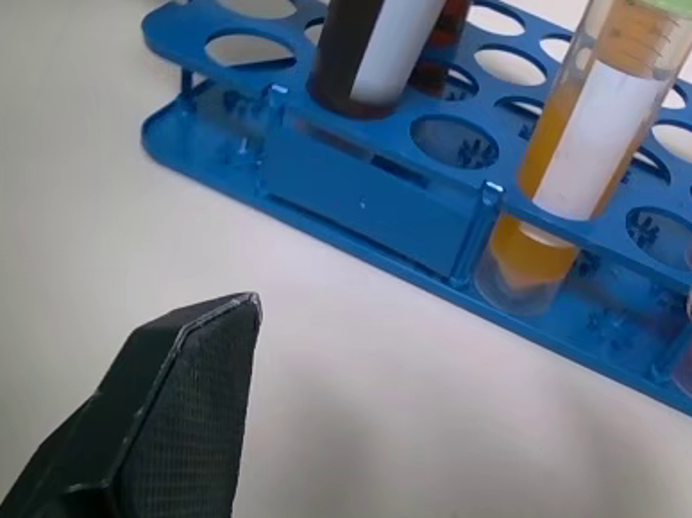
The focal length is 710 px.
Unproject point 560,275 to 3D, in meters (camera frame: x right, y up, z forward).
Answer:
(0.066, -0.005, 0.214)

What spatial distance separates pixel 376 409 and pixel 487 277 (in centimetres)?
5.9

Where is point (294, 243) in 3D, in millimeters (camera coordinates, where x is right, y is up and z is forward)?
(-16, 5, 233)

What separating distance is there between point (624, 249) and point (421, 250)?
0.061 m

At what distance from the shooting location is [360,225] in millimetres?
224

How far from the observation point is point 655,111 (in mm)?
179

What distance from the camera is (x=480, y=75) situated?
9.77 inches

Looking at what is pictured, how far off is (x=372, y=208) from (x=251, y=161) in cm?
5.5

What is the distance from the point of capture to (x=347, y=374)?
0.653 feet

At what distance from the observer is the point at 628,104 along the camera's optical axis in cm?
17.3

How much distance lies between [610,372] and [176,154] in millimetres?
158

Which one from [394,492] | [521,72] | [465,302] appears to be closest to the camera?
[394,492]

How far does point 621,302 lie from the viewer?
0.229 meters

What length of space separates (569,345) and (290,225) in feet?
0.319

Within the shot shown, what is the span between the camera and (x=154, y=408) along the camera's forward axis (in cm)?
7.0

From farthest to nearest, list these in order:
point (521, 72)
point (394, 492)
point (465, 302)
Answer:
1. point (521, 72)
2. point (465, 302)
3. point (394, 492)

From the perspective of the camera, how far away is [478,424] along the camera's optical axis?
19.5 centimetres

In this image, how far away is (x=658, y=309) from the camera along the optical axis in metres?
0.230

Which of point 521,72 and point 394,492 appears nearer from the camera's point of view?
point 394,492

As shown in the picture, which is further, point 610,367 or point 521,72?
point 521,72

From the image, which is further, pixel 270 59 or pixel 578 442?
pixel 270 59

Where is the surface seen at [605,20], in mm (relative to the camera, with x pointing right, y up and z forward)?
(61, 56, 165)

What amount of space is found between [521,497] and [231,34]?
169 mm
